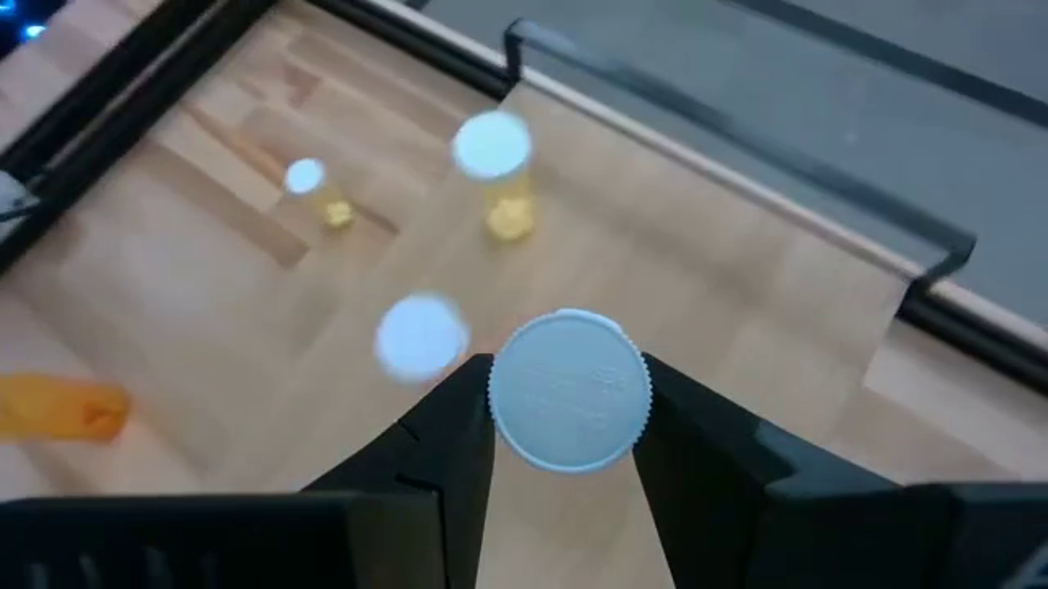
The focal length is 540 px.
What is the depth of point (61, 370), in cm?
39.7
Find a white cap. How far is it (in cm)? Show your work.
Location: (569, 383)
Endpoints: (521, 327), (618, 456)
Span in pixels = sqrt((618 - 521)**2 + (456 - 327)**2) = 161 px
Physical span ~ 2.7 cm
Depth = focal length * physical span / span in pixels = 540 * 2.7 / 161 = 9.1 cm
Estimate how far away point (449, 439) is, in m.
0.069
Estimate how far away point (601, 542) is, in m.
0.198
